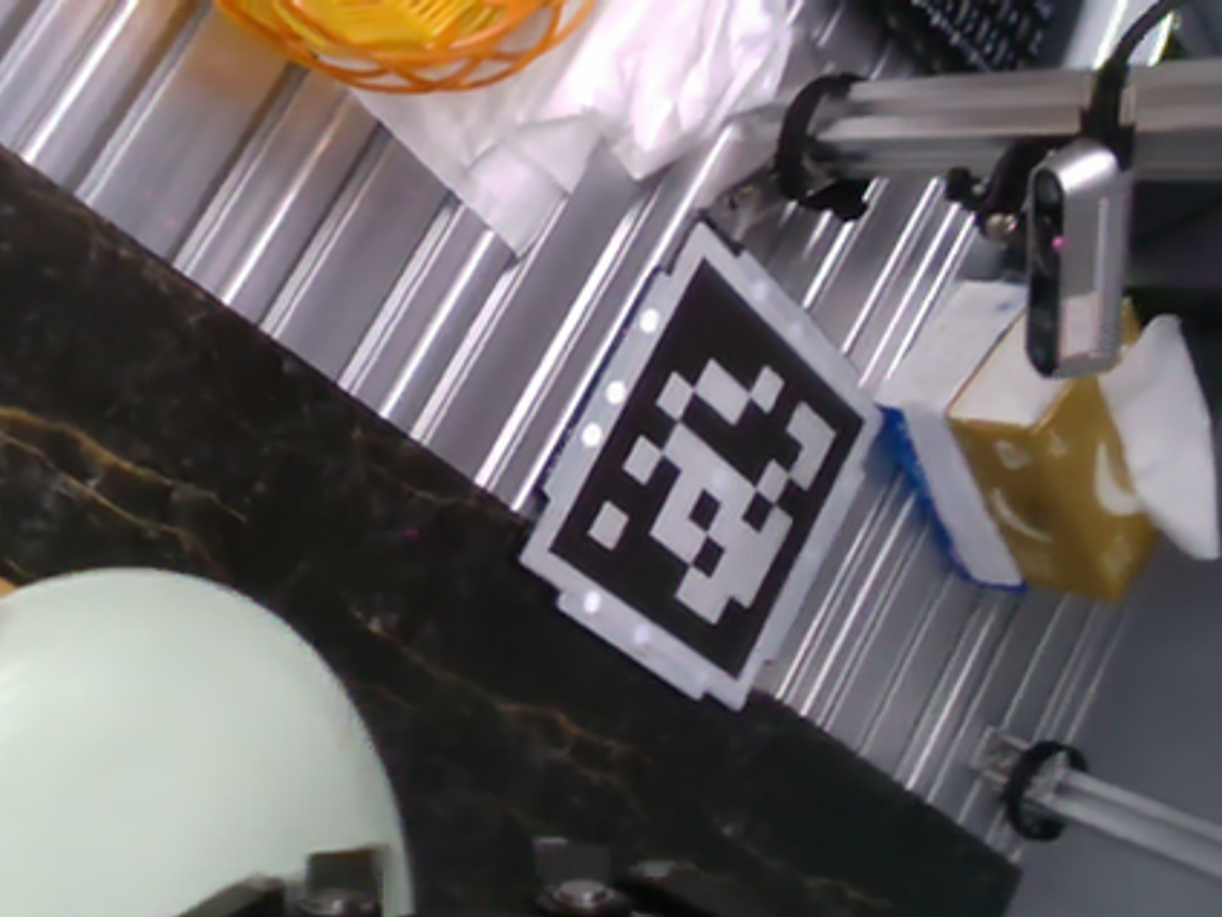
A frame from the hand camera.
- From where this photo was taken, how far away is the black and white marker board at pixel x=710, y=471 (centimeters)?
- The black and white marker board at pixel x=710, y=471 is at a depth of 61.1 cm.
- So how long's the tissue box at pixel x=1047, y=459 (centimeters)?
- Lengthwise, the tissue box at pixel x=1047, y=459 comes in at around 14.8 cm.
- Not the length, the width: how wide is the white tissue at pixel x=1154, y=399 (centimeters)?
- To fit around the white tissue at pixel x=1154, y=399, the fingers should spread 4.0 cm.
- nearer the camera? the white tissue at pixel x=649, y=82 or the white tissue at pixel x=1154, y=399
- Of the white tissue at pixel x=649, y=82 and the white tissue at pixel x=1154, y=399, the shallower in depth is the white tissue at pixel x=649, y=82.
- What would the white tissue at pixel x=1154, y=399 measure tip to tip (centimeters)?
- Based on the photo, the length of the white tissue at pixel x=1154, y=399 is estimated at 11.3 cm.
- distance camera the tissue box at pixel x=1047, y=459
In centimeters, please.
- Relative to the camera, the tissue box at pixel x=1047, y=459 sits at a depth of 62.3 cm.
